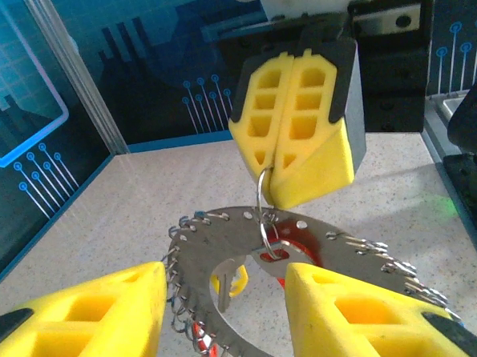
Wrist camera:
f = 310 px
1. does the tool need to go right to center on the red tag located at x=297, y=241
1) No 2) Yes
2
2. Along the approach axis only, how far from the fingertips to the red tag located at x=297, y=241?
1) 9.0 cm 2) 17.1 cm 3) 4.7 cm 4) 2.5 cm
4
